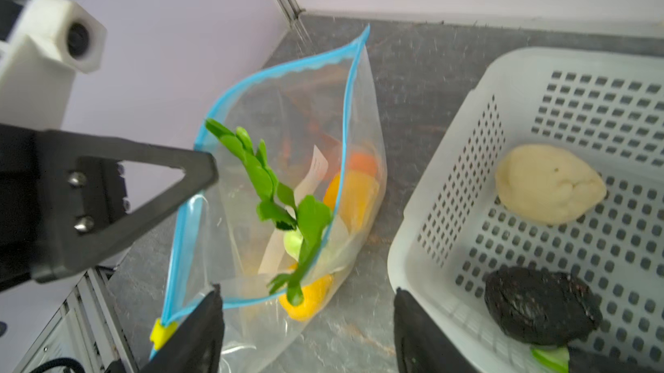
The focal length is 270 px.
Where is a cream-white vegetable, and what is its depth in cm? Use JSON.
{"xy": [550, 187], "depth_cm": 24.3}
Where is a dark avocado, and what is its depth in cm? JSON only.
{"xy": [542, 305], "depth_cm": 21.6}
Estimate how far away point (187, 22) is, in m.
0.569
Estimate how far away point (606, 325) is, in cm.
23.8
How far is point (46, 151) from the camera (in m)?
0.132
